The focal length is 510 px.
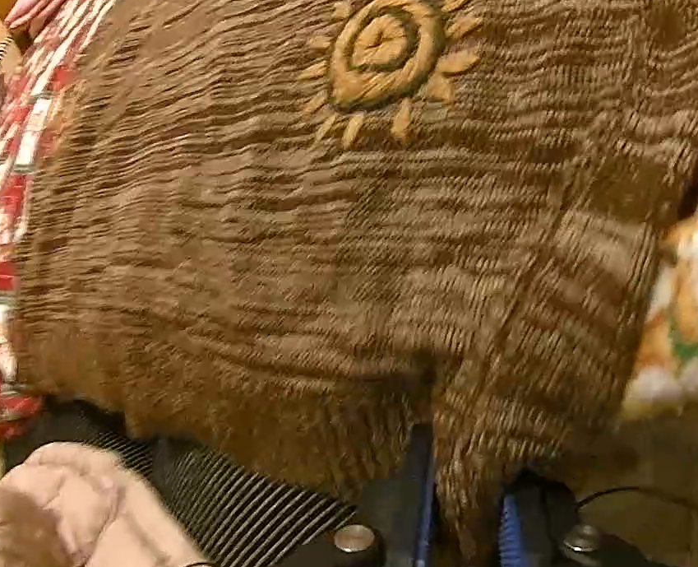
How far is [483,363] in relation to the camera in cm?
9.2

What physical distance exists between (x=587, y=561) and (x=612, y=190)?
6.5 centimetres

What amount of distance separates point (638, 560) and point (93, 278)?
0.225 m

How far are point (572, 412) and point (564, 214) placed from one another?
0.037m

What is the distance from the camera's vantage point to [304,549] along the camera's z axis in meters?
0.074

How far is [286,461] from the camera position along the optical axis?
0.138 metres

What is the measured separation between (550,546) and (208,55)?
0.197m

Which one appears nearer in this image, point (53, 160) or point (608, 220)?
point (608, 220)

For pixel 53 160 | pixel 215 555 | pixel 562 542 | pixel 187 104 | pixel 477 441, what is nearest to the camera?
pixel 562 542

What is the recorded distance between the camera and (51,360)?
24.2cm

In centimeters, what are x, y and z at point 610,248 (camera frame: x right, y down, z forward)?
(4.4, -0.6, 7.8)

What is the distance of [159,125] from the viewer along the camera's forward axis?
0.640ft

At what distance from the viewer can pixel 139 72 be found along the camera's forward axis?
0.218 metres

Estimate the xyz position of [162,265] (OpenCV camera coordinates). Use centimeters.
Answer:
(-6.9, -0.7, 17.6)

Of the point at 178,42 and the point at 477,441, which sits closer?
the point at 477,441

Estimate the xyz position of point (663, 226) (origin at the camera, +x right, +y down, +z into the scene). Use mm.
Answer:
(52, -10, 72)

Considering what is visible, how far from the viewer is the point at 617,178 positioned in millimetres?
81

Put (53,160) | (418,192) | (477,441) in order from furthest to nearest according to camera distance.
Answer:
1. (53,160)
2. (418,192)
3. (477,441)

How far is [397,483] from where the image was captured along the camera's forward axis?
0.092m

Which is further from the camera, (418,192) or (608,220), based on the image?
(418,192)

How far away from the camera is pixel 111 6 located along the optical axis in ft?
1.179

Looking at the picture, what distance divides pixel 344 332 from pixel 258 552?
89 mm
